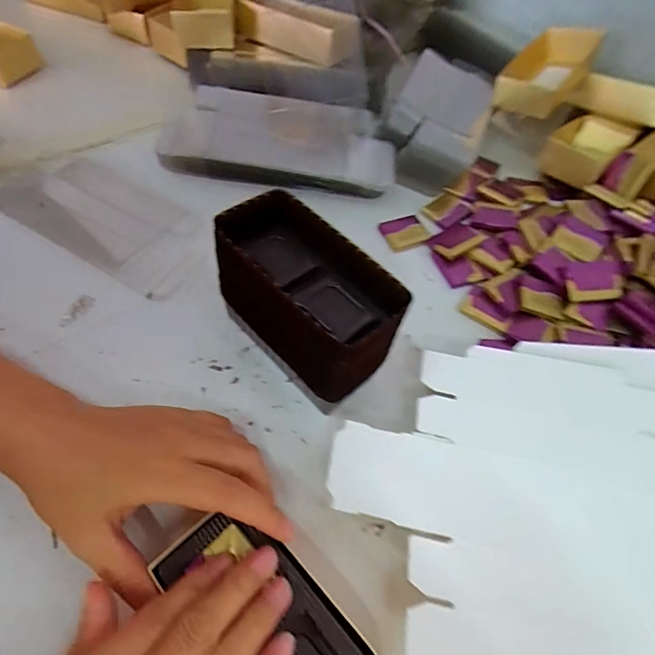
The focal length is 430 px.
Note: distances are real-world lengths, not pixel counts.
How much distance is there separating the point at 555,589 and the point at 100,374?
292 mm

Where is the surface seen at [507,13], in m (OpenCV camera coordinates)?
(0.214, -0.375, 0.533)

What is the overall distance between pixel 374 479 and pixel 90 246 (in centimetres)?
27.9

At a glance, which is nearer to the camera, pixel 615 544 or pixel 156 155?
pixel 615 544

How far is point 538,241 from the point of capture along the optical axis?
363 mm

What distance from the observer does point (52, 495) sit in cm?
19.4

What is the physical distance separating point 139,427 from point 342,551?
0.433 feet

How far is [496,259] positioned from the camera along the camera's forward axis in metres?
0.367

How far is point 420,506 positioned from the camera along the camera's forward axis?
231mm

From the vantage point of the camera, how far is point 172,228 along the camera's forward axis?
352mm

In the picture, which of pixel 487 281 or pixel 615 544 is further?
pixel 487 281

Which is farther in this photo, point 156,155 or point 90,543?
point 156,155

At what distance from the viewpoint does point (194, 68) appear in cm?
49.2

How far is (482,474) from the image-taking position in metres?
0.247

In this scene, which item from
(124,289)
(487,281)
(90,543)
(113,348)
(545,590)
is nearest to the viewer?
(90,543)

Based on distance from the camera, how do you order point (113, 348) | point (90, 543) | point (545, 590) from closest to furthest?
point (90, 543) < point (545, 590) < point (113, 348)

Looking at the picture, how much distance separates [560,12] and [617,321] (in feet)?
1.382

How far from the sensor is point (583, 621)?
207 millimetres

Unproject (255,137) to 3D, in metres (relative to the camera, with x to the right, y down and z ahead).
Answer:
(-0.071, -0.185, 0.425)

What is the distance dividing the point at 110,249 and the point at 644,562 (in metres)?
0.405

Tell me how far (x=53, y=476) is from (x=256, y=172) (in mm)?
283

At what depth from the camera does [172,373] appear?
285 mm

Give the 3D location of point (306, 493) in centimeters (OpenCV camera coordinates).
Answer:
(-1.3, 9.9, 25.0)
